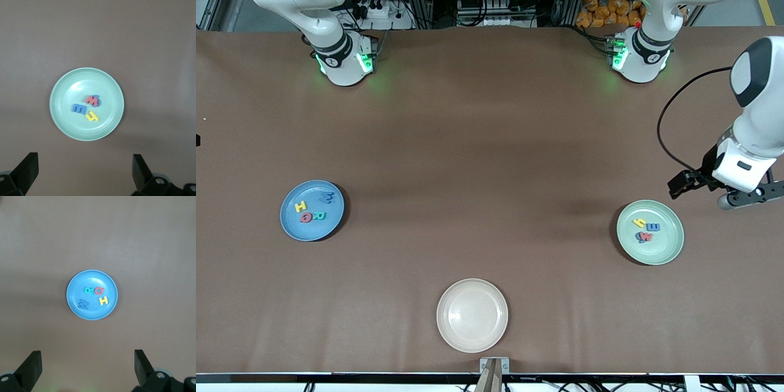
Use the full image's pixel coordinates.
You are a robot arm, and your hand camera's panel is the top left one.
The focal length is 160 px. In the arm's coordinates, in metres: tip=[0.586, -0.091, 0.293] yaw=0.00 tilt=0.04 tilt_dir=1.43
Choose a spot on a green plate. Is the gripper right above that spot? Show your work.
Green plate: pixel (64, 120)
Where the gripper would land: (91, 118)
Offset right in the image ≈ -0.078 m
Offset up in the image ≈ -0.003 m
Image right, in the arm's axes = (cos(yaw), sin(yaw)) = (cos(0.00), sin(0.00)) = (1.000, 0.000)
Image up, in the arm's axes = (-sin(yaw), cos(yaw)) = (0.000, 1.000)
Move = offset right × image right + offset up × image up = -0.078 × (1.000, 0.000) + (-0.003) × (0.000, 1.000) = (-0.078, -0.003) m
Goal = tip + move = (0.586, -0.091) + (-0.078, -0.003) = (0.508, -0.094) m
Distance to move = √((-0.078)² + (-0.003)²) = 0.078 m
Lined up (within 0.02 m)? 0.078 ≥ 0.02, so no
